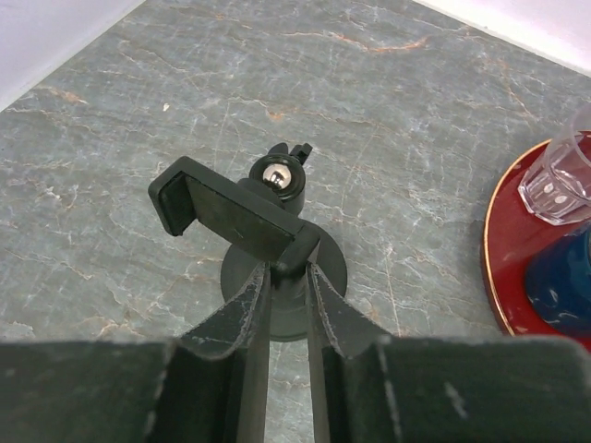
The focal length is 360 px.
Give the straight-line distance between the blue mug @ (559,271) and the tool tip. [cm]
Estimated at 24.0 cm.
